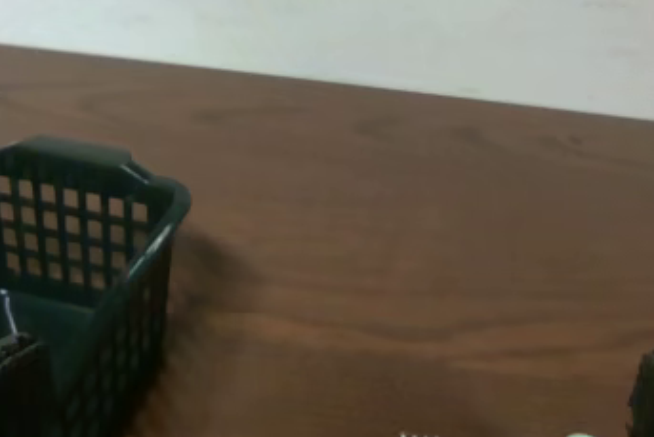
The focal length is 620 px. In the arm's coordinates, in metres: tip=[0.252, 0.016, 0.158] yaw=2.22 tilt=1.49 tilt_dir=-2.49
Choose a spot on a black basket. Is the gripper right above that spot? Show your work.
Black basket: at (2, 250)
Where the gripper would land: below the picture
Gap right in the picture ≈ -0.173 m
Gap up in the picture ≈ 0.193 m
Picture right, in the arm's axes = (cos(yaw), sin(yaw)) = (cos(2.22), sin(2.22)) = (-0.605, 0.797)
Picture up, in the arm's axes = (-sin(yaw), cos(yaw)) = (-0.797, -0.605)
Move = gap right × picture right + gap up × picture up = -0.173 × (-0.605, 0.797) + 0.193 × (-0.797, -0.605) = (-0.049, -0.255) m
Goal = tip + move = (0.252, 0.016) + (-0.049, -0.255) = (0.203, -0.239) m
Length of the move = √((-0.049)² + (-0.255)²) = 0.260 m
Lined up (within 0.02 m)? 0.260 ≥ 0.02, so no
